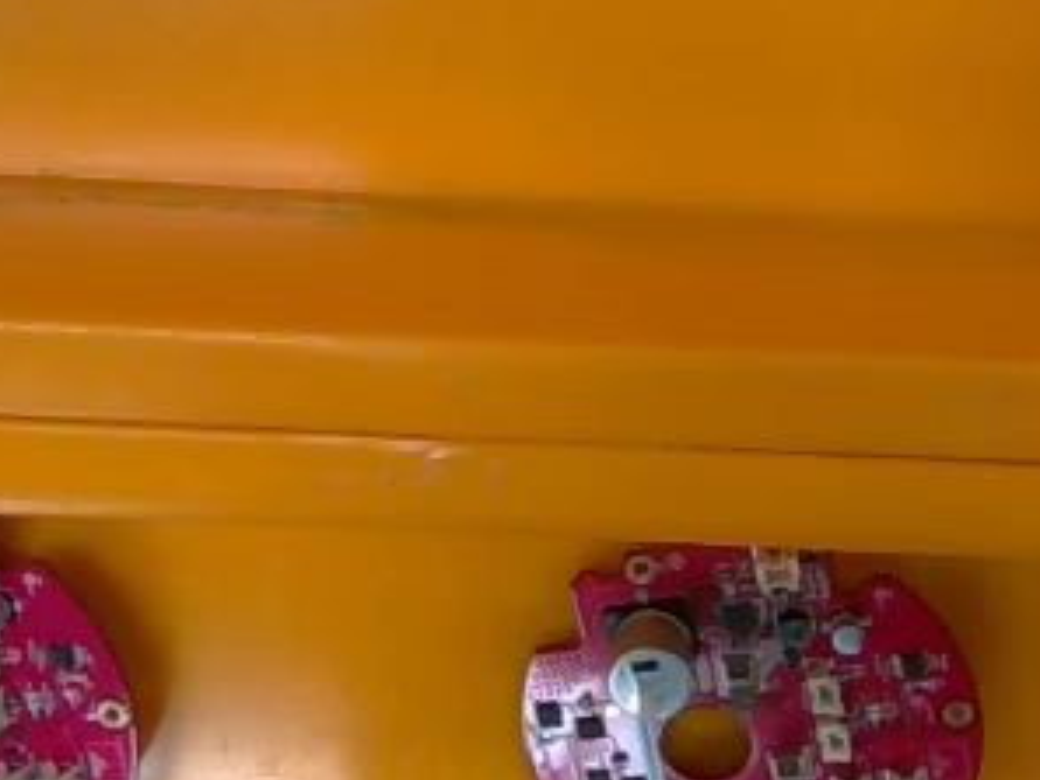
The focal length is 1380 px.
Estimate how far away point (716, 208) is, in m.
0.254
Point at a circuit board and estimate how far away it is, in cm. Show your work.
Location: (754, 701)
Opposite edges: (527, 732), (982, 732)
Apparent size = 982 - 527 = 455 px
Physical size ≈ 9.1 cm
Depth = focal length × physical size / apparent size = 1380 × 9.1 / 455 = 27.6 cm
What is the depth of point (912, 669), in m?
0.268
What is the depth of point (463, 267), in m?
0.223
